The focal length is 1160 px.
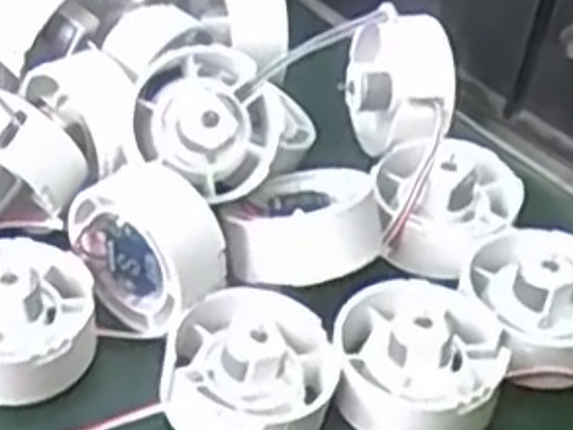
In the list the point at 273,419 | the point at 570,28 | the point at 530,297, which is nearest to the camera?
the point at 273,419

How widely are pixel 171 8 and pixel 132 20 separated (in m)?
0.021

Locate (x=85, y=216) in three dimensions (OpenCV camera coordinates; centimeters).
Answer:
(-6.8, 0.1, 39.0)

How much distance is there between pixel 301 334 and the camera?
383 millimetres

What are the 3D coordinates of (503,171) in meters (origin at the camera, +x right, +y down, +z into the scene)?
(0.082, -0.016, 0.455)

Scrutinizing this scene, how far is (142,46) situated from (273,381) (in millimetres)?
157

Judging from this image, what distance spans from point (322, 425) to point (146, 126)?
0.119 meters

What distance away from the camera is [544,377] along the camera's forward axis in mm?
400

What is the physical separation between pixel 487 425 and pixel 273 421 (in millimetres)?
76

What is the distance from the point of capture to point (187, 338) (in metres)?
0.381

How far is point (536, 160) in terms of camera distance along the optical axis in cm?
49.0

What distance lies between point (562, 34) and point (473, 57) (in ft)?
0.160

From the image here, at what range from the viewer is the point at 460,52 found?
0.500m

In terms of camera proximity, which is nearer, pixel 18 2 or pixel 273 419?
pixel 273 419

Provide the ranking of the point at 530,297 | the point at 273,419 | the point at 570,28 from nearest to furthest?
the point at 273,419 < the point at 530,297 < the point at 570,28

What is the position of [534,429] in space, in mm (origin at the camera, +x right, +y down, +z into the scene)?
(81, 71, 393)

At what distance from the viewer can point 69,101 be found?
1.427 feet

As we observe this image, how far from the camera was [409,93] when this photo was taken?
1.516ft

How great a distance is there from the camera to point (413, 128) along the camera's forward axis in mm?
456

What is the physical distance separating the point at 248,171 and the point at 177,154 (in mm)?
28

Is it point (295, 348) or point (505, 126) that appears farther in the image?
point (505, 126)

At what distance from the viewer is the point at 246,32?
18.52 inches

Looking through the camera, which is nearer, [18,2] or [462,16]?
[18,2]
